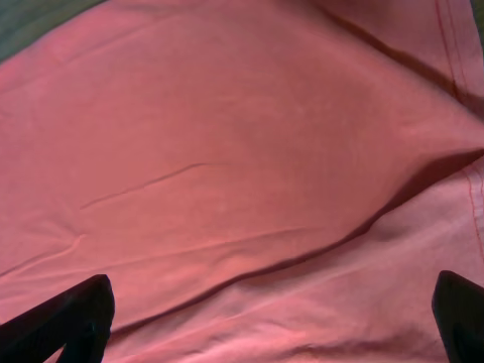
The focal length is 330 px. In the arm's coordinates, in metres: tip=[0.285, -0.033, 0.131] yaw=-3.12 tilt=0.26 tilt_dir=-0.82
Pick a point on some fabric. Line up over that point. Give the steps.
Fabric: pixel (247, 154)
Going straight down, the gripper lands at: (307, 183)
Offset right in the picture ≈ -0.044 m
Offset up in the picture ≈ 0.020 m
Picture right, in the arm's axes = (cos(yaw), sin(yaw)) = (cos(-3.12), sin(-3.12)) = (-1.000, -0.022)
Picture up, in the arm's axes = (-sin(yaw), cos(yaw)) = (0.022, -1.000)
Move = offset right × picture right + offset up × picture up = -0.044 × (-1.000, -0.022) + 0.020 × (0.022, -1.000) = (0.044, -0.019) m
Goal = tip + move = (0.285, -0.033) + (0.044, -0.019) = (0.329, -0.052) m
Length of the move = √(0.044² + (-0.019)²) = 0.048 m
Lined up already (within 0.02 m)? 0.048 ≥ 0.02, so no
